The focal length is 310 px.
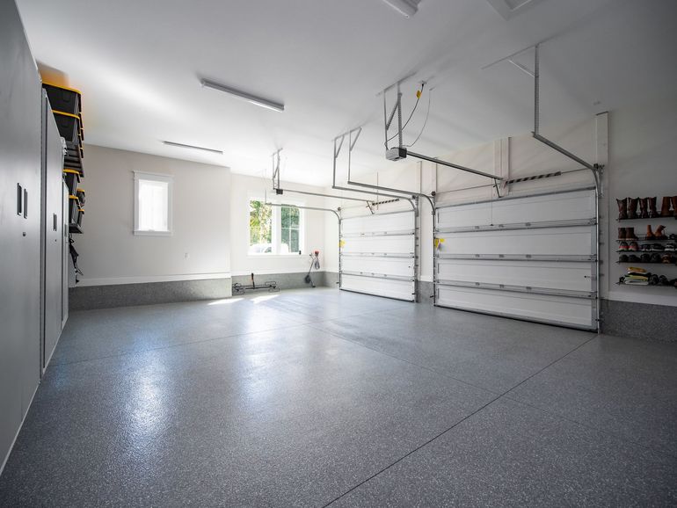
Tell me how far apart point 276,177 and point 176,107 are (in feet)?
14.1

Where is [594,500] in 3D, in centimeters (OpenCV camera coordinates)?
(125, 120, 149)

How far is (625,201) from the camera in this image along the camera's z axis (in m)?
4.33

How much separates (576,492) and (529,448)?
35 cm

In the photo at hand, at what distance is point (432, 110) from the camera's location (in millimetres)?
4645

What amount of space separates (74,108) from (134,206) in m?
3.31

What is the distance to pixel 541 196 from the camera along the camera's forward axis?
5.28m

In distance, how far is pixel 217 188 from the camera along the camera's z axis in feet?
25.7

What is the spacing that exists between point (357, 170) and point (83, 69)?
600 cm

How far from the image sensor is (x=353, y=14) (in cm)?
281

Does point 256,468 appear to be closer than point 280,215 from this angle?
Yes

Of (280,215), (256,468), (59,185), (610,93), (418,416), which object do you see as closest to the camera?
(256,468)

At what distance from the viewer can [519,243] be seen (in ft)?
18.1

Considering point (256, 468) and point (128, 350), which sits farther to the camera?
point (128, 350)

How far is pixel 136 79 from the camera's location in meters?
3.88

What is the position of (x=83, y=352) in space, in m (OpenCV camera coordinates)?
(-2.96, 1.15, 3.56)

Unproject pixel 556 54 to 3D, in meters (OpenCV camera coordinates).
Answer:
(2.35, -2.16, 3.31)

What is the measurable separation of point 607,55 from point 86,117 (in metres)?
7.20

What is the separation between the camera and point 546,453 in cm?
184

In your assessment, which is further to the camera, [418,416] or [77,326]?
[77,326]

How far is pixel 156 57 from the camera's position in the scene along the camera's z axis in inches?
135

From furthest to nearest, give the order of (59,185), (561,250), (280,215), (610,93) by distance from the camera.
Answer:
(280,215) → (561,250) → (610,93) → (59,185)

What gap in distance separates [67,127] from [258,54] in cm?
252
